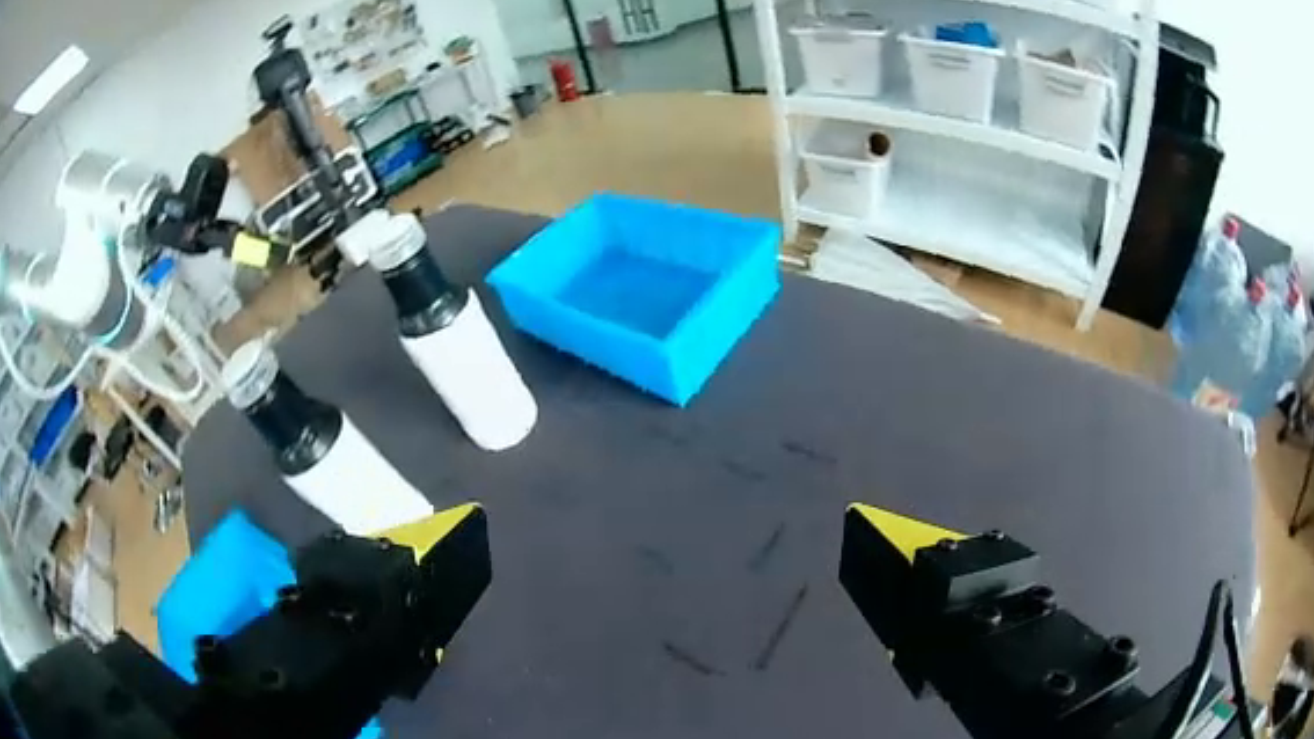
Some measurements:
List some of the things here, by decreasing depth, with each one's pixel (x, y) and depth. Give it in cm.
1. red fire extinguisher: [564, 77], 402.5 cm
2. white metal shelf: [932, 211], 152.7 cm
3. white storage bin: [844, 177], 148.8 cm
4. white storage bin: [835, 61], 126.6 cm
5. white metal shelf: [884, 112], 122.9 cm
6. white storage bin: [946, 79], 105.5 cm
7. white storage bin: [1067, 105], 85.8 cm
8. blue plastic bin: [650, 295], 48.4 cm
9. white bottle: [446, 330], 29.9 cm
10. white bottle: [318, 450], 22.8 cm

